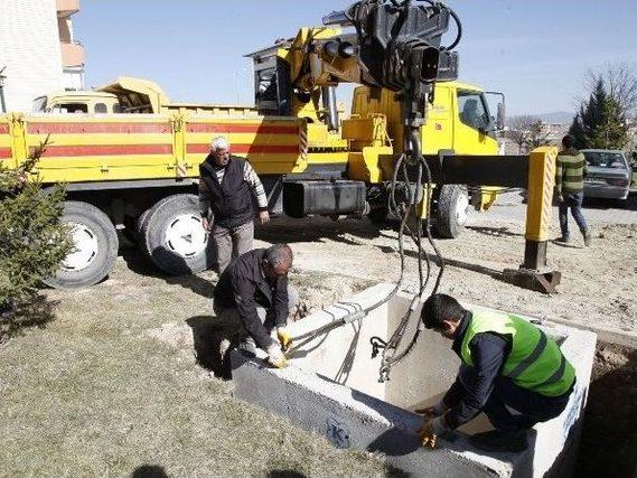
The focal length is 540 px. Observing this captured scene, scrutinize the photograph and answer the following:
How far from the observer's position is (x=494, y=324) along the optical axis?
9.85 ft

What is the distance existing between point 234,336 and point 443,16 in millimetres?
3193

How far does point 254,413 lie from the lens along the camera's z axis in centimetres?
412

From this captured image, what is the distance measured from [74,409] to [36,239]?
138cm

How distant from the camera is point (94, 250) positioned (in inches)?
243

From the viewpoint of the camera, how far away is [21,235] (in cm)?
424

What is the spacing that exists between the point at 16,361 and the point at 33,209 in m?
1.28

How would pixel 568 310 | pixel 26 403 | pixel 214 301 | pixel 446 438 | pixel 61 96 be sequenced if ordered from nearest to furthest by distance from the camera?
1. pixel 446 438
2. pixel 26 403
3. pixel 214 301
4. pixel 568 310
5. pixel 61 96

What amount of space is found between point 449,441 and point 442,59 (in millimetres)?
2486

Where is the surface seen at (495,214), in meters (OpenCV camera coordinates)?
(4.07, -0.57, 12.61)

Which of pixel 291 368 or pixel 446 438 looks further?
pixel 291 368

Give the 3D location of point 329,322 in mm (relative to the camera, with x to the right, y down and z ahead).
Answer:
(101, 768, 4969)

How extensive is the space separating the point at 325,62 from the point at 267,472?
579 centimetres

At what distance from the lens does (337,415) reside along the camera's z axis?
145 inches

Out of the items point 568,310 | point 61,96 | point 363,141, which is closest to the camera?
point 568,310

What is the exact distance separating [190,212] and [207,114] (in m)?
1.23

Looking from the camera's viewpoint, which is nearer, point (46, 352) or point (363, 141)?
point (46, 352)

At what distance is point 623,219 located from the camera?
1202cm

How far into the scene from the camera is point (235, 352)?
4.39 metres

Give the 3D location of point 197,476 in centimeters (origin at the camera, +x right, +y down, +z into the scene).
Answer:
(-76, 148, 337)

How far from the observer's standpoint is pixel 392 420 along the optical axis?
3.47 metres

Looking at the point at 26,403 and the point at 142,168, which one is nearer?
the point at 26,403

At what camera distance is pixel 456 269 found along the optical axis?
707 centimetres
